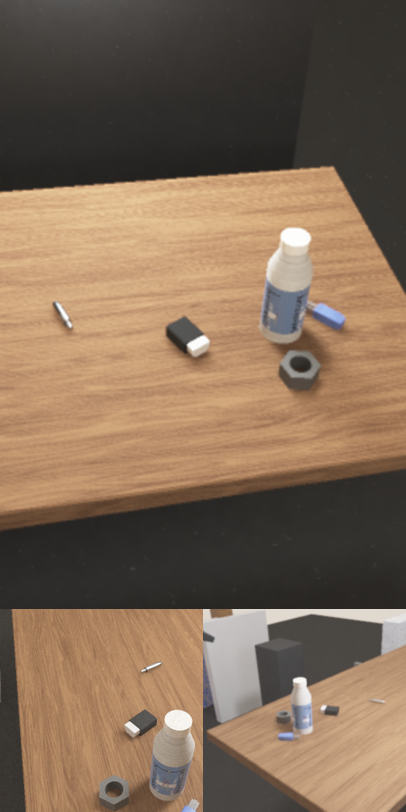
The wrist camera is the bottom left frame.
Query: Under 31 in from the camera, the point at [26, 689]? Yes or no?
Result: Yes.
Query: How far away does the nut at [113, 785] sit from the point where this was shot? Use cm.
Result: Close to 44.2 cm.
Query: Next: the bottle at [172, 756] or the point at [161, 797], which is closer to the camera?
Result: Should be the bottle at [172, 756].
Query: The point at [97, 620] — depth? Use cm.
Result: I'd estimate 74.7 cm.
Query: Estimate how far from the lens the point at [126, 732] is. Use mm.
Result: Depth: 518 mm.
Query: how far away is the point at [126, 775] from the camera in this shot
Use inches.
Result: It's roughly 18.2 in from the lens.
